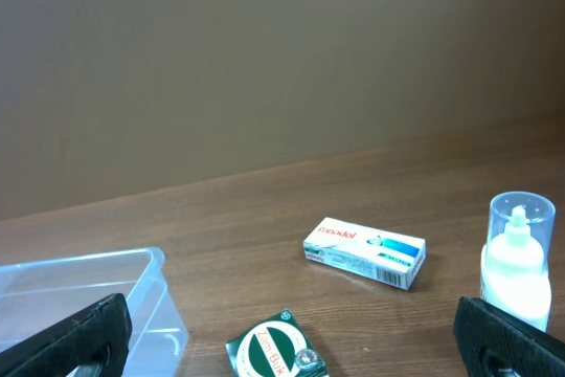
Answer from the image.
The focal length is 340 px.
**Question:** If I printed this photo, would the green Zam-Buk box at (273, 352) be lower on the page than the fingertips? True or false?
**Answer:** true

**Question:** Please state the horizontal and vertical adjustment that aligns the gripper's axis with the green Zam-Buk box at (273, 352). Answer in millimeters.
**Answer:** left: 22 millimeters, down: 153 millimeters

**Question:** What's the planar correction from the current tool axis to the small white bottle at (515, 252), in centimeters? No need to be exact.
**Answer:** right: 11 centimeters, down: 4 centimeters

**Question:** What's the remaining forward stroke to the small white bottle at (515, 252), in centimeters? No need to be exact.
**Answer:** 8 centimeters

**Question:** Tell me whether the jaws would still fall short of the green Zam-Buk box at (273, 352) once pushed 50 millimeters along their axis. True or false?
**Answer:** true

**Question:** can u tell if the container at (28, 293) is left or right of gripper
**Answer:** left

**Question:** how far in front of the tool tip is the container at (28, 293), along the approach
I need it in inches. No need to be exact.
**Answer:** 8 inches

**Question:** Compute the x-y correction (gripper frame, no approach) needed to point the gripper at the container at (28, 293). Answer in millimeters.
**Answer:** left: 285 millimeters, down: 175 millimeters

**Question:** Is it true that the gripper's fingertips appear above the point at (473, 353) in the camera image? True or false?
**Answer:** true

